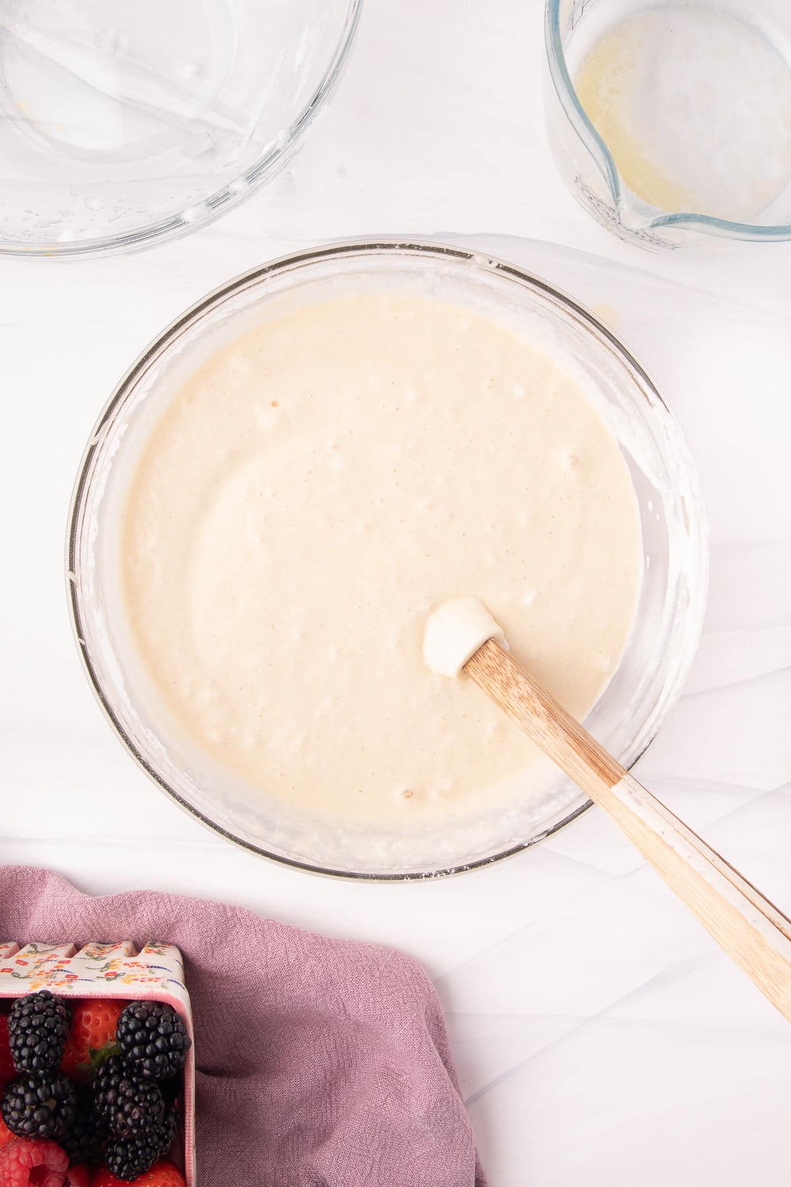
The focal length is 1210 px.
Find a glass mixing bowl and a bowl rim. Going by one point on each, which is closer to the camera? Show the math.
Glass mixing bowl: at (645, 641), depth ~ 47.4 cm
Bowl rim: at (197, 314), depth ~ 42.8 cm
Comparison: 42.8 < 47.4
Closer to the camera: bowl rim
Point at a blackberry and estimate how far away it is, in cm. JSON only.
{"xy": [38, 1032], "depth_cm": 41.0}
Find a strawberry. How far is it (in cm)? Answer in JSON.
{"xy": [90, 1036], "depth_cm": 42.9}
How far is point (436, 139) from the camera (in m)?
0.45
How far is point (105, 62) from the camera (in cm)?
44.1
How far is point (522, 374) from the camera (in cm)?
44.7
